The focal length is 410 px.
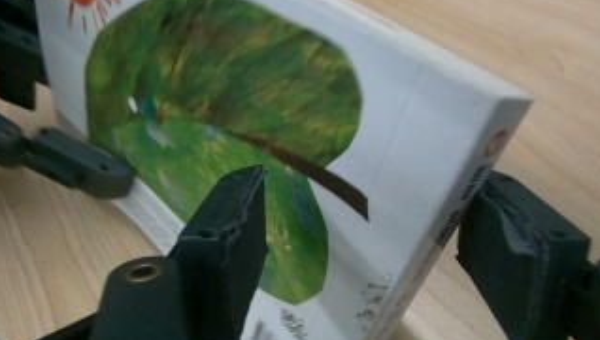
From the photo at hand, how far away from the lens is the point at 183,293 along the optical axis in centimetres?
6.6

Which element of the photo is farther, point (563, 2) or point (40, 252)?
point (563, 2)

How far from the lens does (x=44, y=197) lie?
0.24 meters

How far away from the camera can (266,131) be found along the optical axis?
100 mm

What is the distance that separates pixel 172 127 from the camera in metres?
0.15

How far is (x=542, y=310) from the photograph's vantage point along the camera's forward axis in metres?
0.07

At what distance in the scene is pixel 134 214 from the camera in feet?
0.65

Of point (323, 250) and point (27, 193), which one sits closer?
point (323, 250)

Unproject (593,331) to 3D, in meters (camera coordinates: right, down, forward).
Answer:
(0.046, 0.025, 0.061)

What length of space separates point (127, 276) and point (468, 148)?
0.06m

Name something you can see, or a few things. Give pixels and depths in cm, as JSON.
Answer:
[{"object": "cover", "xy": [242, 104], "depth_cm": 10.6}]

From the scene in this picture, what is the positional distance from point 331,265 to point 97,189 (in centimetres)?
13.0

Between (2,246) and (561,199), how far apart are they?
28.2cm

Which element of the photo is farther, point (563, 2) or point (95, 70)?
point (563, 2)

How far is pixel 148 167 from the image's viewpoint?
174 millimetres

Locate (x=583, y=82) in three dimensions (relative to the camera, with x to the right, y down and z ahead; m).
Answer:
(0.165, -0.051, 0.225)

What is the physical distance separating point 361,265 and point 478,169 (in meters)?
0.03

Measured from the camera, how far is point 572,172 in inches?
7.49
